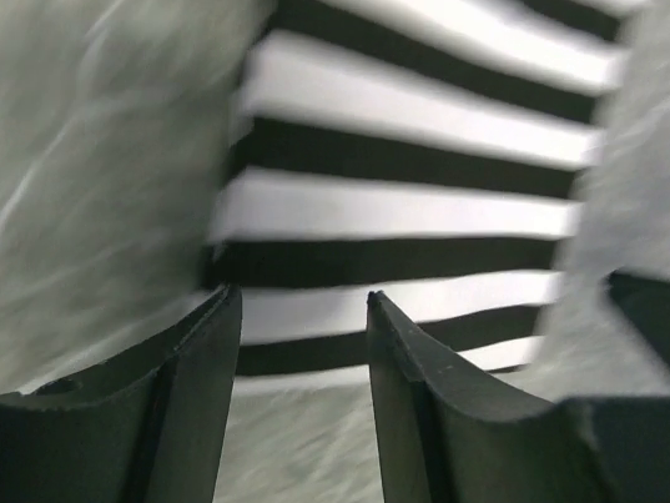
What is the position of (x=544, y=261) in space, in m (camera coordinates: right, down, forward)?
(0.114, 0.005, 0.269)

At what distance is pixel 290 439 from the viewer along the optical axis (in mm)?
234

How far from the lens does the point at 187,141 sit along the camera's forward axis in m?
0.157

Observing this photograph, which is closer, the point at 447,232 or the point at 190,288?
the point at 190,288

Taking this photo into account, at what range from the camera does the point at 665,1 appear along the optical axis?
0.971 feet

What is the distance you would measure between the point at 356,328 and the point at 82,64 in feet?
0.436

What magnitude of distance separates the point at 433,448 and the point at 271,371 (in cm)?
12.7

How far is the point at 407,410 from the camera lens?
80mm

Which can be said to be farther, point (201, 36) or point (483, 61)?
point (483, 61)

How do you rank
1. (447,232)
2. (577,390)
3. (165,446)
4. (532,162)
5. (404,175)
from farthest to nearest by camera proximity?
(577,390), (532,162), (447,232), (404,175), (165,446)

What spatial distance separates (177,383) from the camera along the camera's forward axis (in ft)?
0.280

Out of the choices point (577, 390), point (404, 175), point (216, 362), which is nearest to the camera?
point (216, 362)

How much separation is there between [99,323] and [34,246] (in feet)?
0.111

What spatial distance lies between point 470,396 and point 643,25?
314mm

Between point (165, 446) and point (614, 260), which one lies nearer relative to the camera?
point (165, 446)

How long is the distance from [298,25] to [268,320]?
10.0 centimetres

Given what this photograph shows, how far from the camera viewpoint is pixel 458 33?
0.197 meters

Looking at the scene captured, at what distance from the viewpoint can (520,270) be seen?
0.259 m

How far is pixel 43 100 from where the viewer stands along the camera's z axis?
0.130 meters

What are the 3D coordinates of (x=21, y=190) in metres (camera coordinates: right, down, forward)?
(-0.089, -0.017, 0.135)

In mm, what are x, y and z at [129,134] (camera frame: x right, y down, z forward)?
(-63, -36, 146)

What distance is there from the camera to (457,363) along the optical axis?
0.092 m

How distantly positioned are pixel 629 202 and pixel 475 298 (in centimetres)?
19.6
